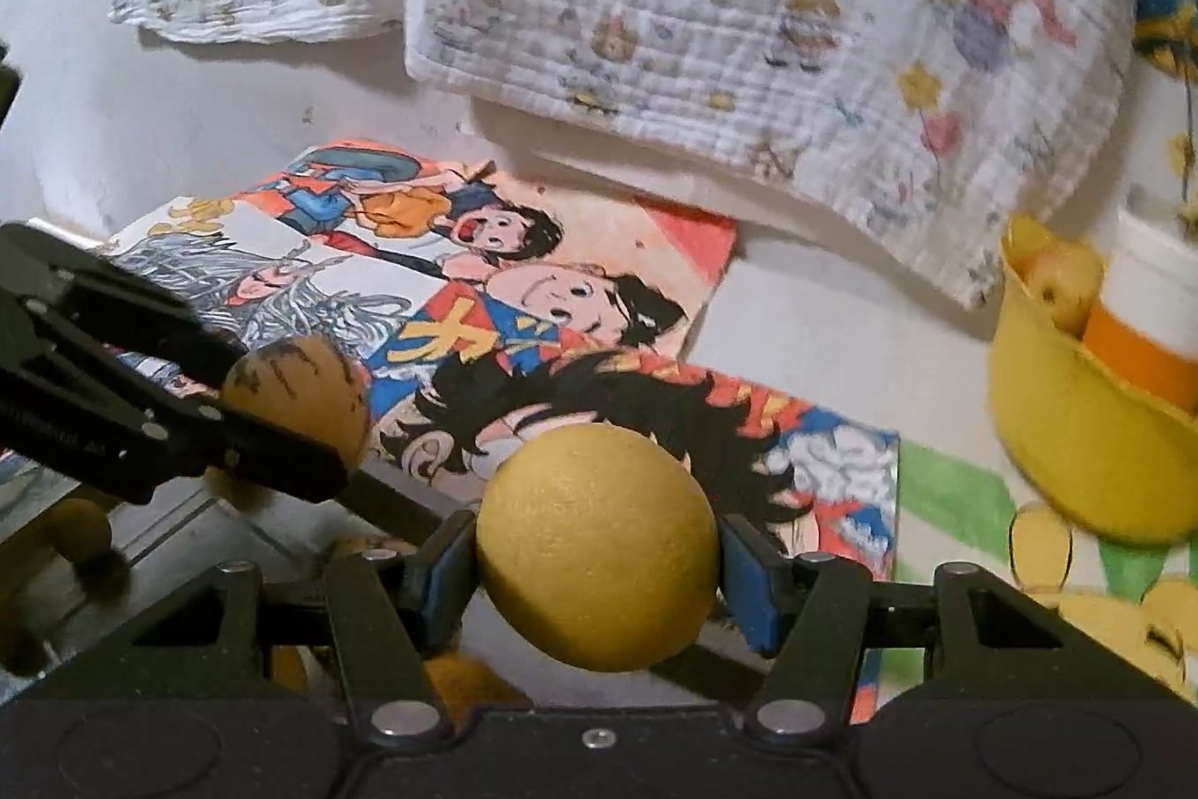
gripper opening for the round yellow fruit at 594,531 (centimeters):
4.5
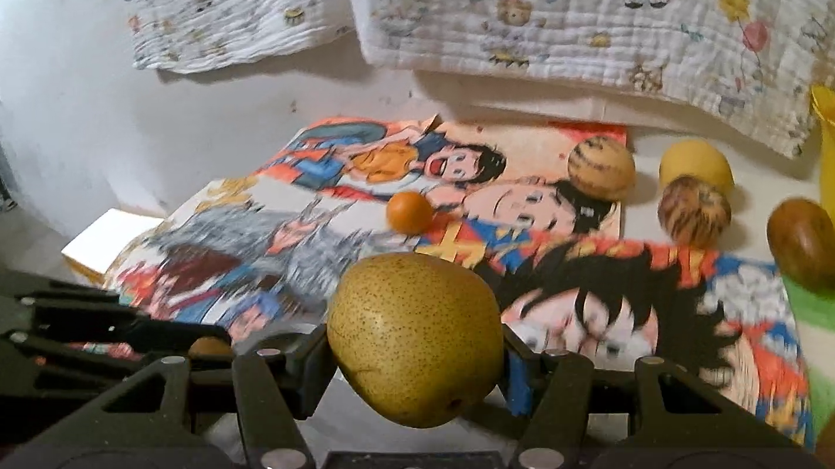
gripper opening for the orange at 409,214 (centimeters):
3.5
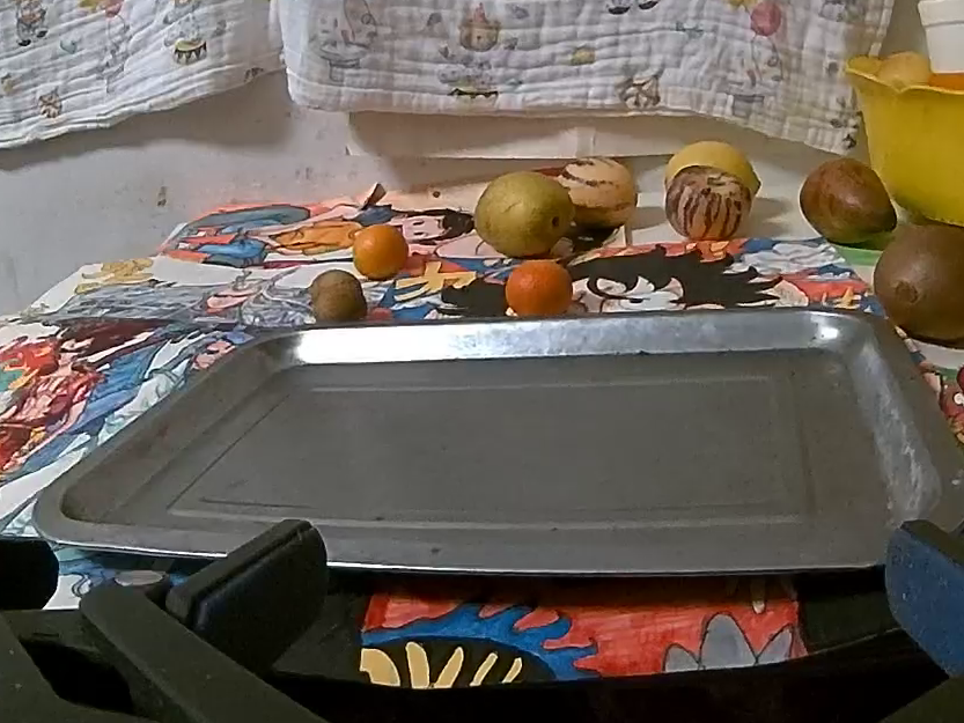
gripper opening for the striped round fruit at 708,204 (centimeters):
5.2
